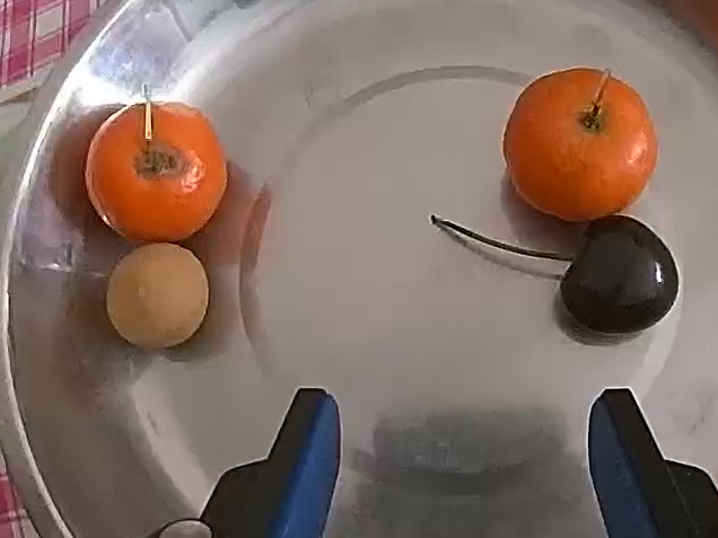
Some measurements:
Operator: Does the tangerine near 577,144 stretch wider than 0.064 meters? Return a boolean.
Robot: false
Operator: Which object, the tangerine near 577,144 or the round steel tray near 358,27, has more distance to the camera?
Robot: the round steel tray
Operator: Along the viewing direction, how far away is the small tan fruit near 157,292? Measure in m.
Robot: ~0.153 meters
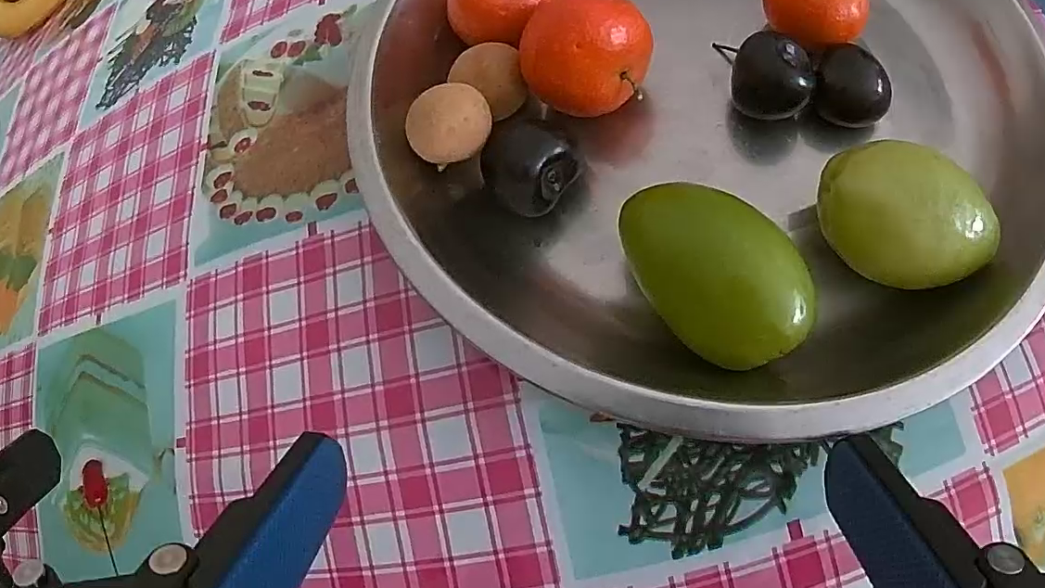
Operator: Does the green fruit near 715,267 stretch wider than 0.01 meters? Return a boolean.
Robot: true
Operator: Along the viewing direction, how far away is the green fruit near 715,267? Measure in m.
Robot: ~0.123 meters
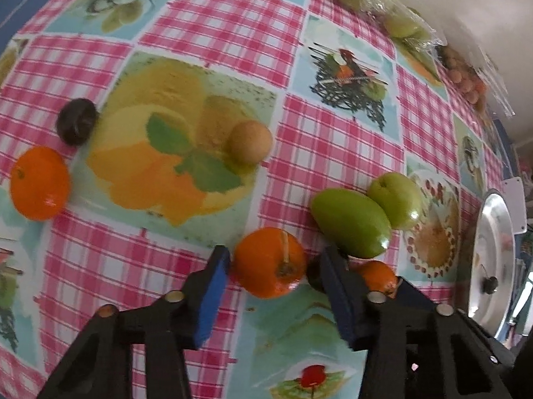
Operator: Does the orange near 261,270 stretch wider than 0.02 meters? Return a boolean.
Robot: true
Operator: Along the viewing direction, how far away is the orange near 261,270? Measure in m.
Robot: ~0.104 meters
